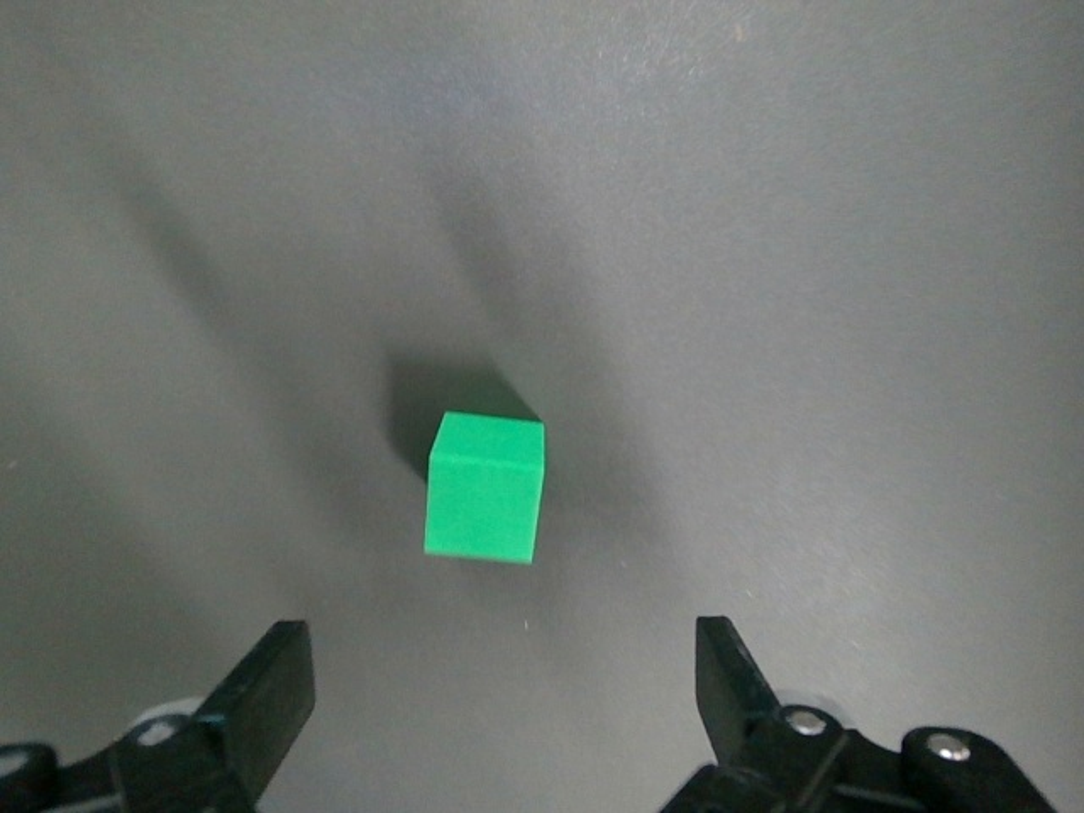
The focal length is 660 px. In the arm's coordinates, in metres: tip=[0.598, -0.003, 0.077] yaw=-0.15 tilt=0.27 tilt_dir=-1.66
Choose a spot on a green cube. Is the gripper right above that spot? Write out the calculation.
Green cube: at (486, 485)
Spot straight below the gripper: (511, 556)
Gap right in the picture ≈ -0.006 m
Gap up in the picture ≈ 0.025 m
Picture right, in the arm's axes = (cos(yaw), sin(yaw)) = (cos(-0.15), sin(-0.15)) = (0.989, -0.149)
Picture up, in the arm's axes = (-sin(yaw), cos(yaw)) = (0.149, 0.989)
Move = gap right × picture right + gap up × picture up = -0.006 × (0.989, -0.149) + 0.025 × (0.149, 0.989) = (-0.002, 0.026) m
New position = tip + move = (0.598, -0.003) + (-0.002, 0.026) = (0.596, 0.023) m
Length of the move = √((-0.002)² + 0.026²) = 0.026 m
Lined up (within 0.02 m)? 0.026 ≥ 0.02, so no
